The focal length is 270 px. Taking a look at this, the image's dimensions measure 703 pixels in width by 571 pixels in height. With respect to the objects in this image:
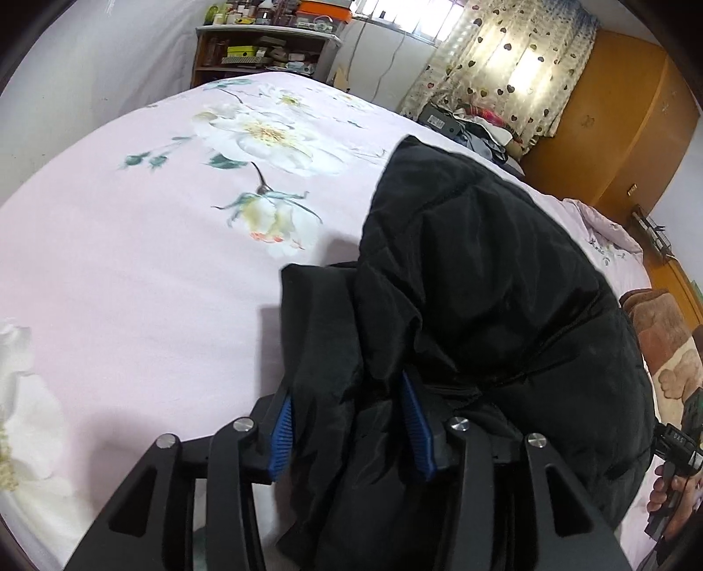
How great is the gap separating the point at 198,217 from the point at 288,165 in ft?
0.416

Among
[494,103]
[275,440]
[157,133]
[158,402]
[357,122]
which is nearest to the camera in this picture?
[275,440]

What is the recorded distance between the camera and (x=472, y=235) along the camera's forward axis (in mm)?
110

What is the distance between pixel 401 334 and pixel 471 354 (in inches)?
1.37

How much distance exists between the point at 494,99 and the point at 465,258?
187.1cm

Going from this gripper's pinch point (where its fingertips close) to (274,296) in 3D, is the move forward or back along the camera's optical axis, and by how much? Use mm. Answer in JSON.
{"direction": "forward", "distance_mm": 34}

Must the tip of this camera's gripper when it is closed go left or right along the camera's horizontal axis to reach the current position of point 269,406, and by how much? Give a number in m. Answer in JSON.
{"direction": "left", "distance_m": 0.028}

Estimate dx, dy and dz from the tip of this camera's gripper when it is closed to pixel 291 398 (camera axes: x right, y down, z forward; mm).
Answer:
(-21, 2, -32)

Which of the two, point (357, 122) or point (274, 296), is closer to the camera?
point (274, 296)

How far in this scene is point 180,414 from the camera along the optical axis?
103mm

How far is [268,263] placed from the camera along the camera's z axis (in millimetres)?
176

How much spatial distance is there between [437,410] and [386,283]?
0.056 metres

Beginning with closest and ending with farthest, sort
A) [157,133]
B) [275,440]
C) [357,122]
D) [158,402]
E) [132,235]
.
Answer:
[275,440] → [158,402] → [132,235] → [157,133] → [357,122]

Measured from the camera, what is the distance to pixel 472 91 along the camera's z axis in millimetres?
1151

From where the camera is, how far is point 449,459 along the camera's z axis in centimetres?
6.4

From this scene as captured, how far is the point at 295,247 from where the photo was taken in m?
0.194

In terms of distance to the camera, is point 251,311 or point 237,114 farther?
point 237,114

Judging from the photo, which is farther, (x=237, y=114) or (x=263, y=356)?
(x=237, y=114)

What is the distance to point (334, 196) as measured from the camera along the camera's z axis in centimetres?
25.3

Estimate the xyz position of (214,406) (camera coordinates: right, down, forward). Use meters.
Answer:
(-0.064, 0.051, 0.114)

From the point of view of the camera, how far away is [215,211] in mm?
177

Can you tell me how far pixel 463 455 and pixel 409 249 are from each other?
0.085 meters

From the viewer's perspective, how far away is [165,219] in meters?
0.151

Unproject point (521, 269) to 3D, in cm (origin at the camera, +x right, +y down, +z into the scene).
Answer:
(7.8, -1.5, 10.2)

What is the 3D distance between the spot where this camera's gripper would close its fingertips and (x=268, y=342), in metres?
0.048

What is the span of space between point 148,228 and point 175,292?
0.057 m

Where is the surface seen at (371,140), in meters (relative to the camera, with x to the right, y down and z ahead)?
(0.042, -0.281, 0.412)
